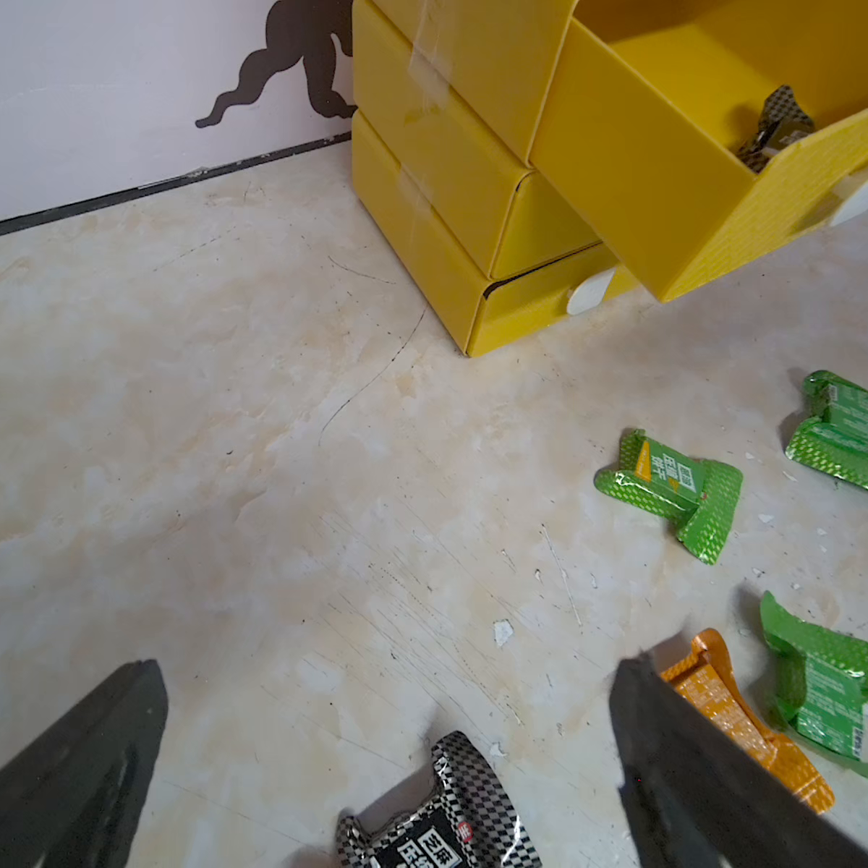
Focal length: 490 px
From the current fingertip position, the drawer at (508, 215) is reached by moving 2.8 in right, 2.3 in up and 8.6 in forward.
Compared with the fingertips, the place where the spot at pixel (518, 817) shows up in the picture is lower.
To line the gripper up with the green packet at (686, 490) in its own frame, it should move 7.7 in right and 3.6 in down.
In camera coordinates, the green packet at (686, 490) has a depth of 12.1 in.
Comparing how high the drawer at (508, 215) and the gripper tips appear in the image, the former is higher.
